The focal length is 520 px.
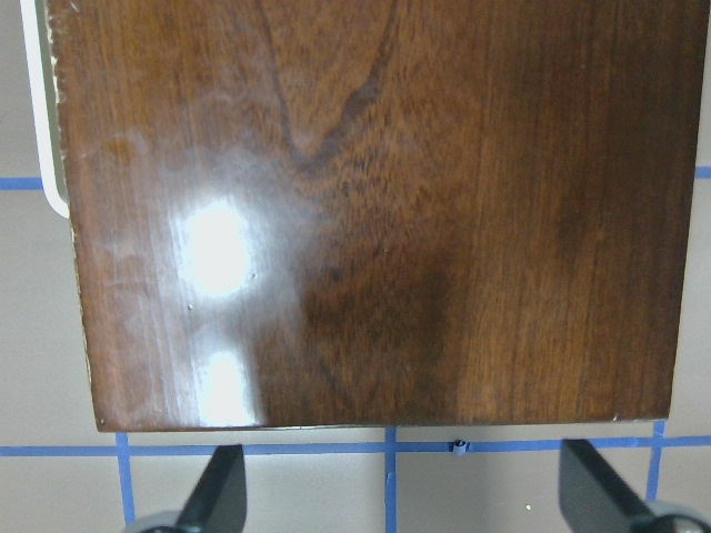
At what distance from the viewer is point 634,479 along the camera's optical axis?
0.473 meters

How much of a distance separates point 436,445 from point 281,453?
13.9cm

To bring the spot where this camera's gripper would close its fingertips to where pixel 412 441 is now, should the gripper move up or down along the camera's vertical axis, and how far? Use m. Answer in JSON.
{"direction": "down", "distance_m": 0.098}

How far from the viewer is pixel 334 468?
468 millimetres

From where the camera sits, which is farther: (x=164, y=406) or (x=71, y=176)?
(x=164, y=406)

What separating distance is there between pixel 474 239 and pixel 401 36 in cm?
8.7

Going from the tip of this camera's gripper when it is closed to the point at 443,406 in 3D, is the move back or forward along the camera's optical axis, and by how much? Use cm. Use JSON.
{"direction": "forward", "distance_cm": 7.3}

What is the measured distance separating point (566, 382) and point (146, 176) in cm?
20.3

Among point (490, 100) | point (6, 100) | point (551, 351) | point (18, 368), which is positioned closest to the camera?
point (490, 100)

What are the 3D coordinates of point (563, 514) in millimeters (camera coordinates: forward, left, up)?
(144, -57, -69)

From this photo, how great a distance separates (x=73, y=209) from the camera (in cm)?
21.3

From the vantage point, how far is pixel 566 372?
0.231 m

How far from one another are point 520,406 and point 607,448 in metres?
0.297

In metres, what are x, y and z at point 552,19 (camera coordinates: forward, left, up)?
(0.202, -0.076, 0.098)

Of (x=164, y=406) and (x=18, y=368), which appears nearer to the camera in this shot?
(x=164, y=406)

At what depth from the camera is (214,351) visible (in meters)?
0.227

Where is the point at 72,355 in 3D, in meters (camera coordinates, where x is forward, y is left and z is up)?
(0.450, 0.250, -0.076)

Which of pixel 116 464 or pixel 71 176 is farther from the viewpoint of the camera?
pixel 116 464

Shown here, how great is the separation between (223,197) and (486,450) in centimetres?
36.0

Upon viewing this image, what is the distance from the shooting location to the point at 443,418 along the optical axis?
0.770 ft

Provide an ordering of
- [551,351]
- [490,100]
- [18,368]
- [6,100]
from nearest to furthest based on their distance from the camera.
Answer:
[490,100], [551,351], [6,100], [18,368]

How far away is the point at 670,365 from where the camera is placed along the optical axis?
0.759ft

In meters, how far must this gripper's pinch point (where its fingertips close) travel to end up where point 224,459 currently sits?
0.054

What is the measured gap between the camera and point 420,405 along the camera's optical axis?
0.766ft

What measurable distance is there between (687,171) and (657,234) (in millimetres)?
28

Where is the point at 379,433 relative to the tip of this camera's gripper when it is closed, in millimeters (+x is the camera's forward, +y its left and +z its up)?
(301, -6, -90)

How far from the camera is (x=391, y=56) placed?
0.204 meters
